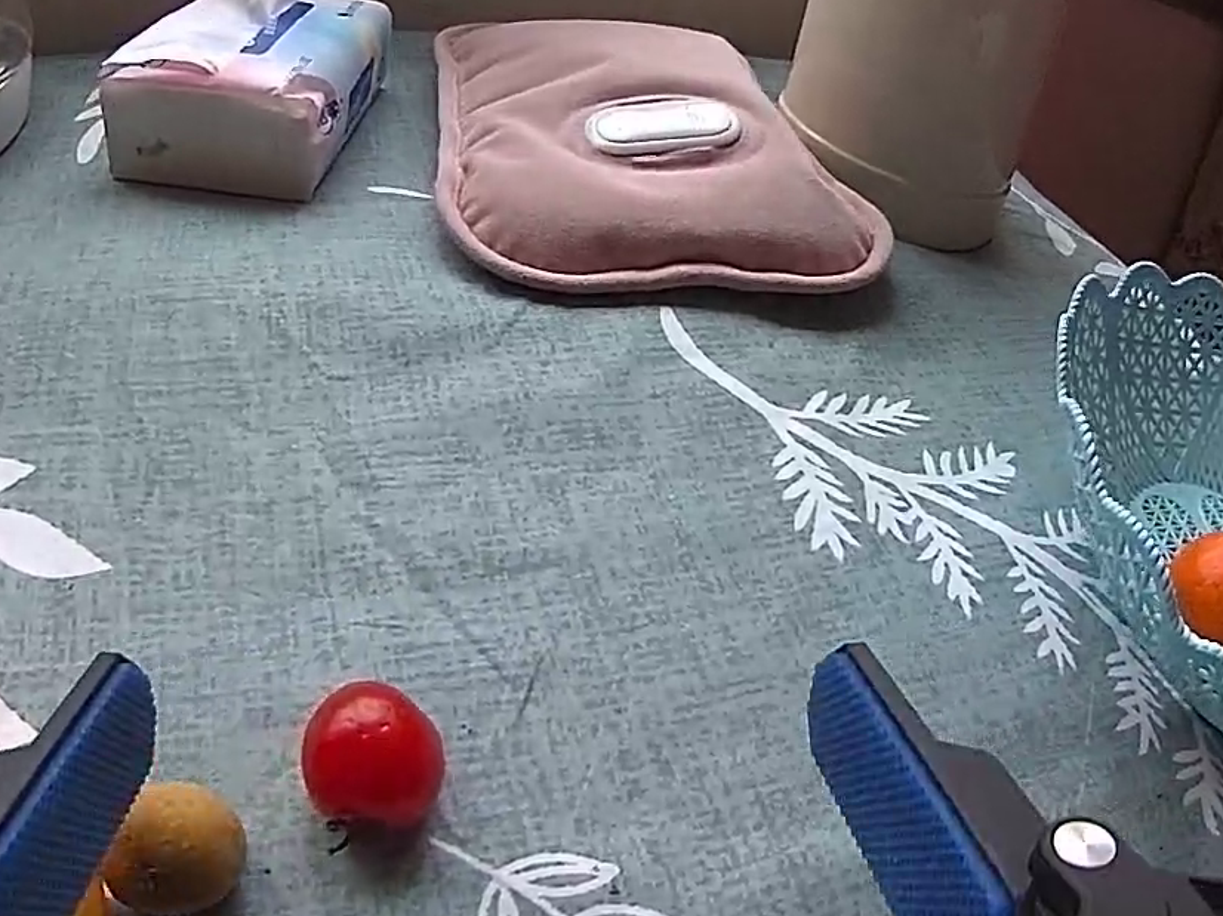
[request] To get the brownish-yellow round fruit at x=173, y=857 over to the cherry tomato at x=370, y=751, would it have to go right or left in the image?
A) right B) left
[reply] A
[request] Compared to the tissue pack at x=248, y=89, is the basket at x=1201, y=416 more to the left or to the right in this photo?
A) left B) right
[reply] B
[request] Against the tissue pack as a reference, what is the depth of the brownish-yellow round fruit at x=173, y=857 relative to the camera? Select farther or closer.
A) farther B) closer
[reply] B
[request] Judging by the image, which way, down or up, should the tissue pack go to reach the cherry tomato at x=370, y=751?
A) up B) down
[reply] B
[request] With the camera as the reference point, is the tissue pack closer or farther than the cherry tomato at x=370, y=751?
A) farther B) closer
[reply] A
